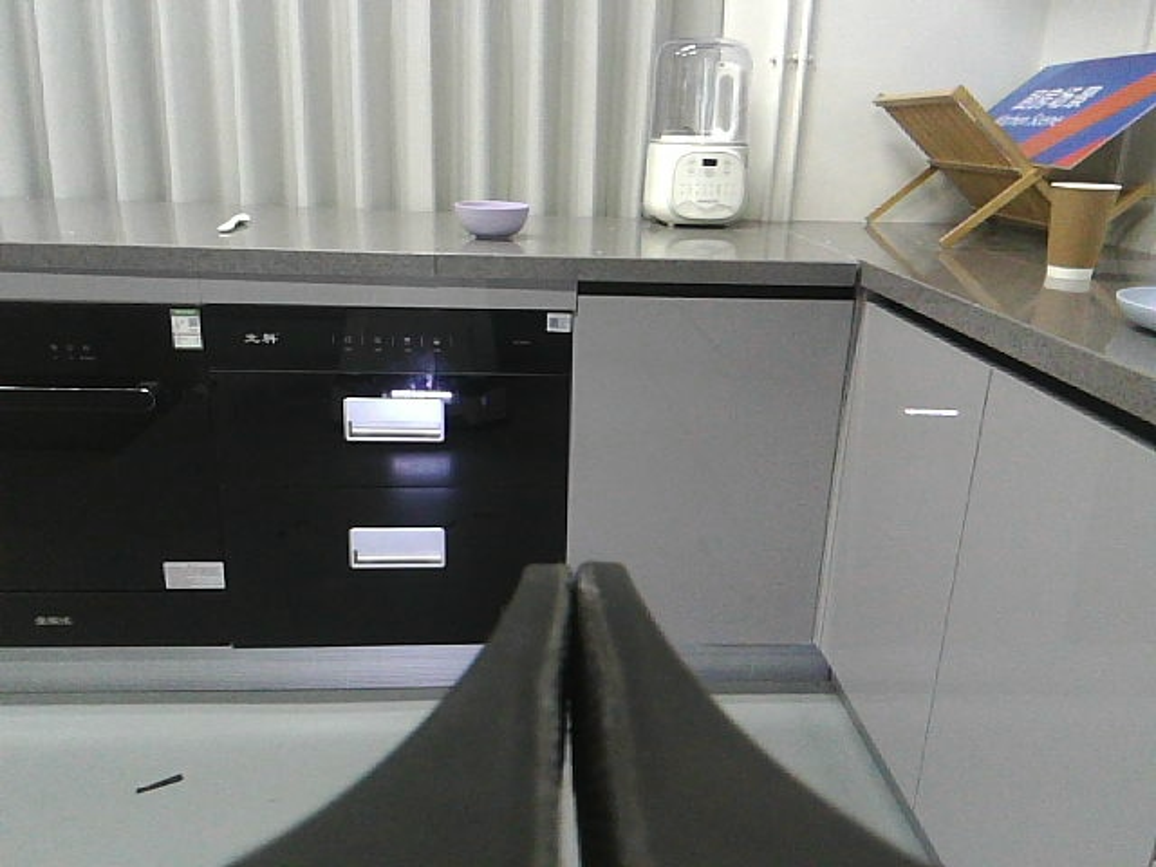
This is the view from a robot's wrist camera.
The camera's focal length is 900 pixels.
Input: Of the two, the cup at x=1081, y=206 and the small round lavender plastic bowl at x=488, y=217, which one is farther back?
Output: The small round lavender plastic bowl lies farther out.
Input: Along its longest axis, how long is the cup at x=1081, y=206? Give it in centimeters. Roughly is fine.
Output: close to 13cm
